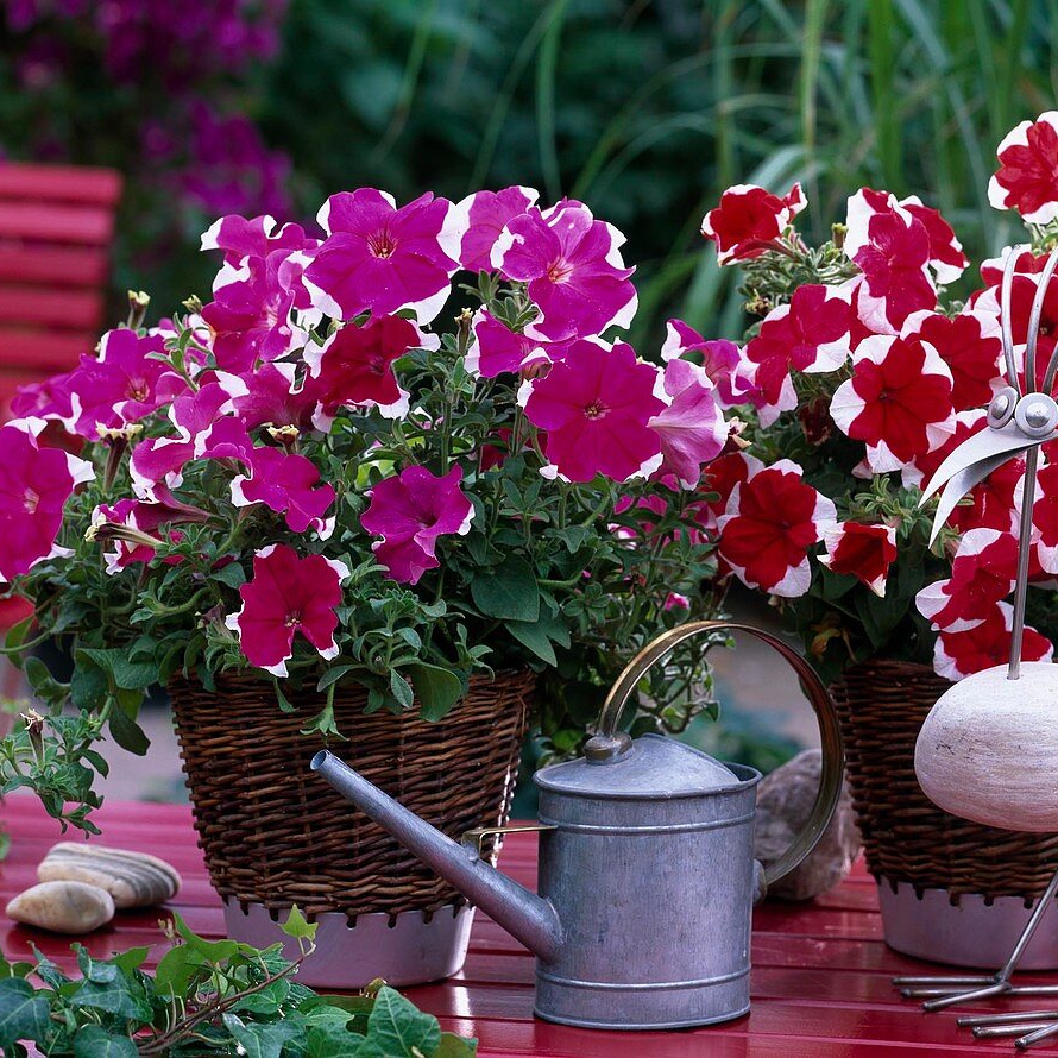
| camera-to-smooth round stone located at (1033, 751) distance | 1.36 metres |
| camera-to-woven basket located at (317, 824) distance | 1.46 metres |
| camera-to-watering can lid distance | 1.42 metres |
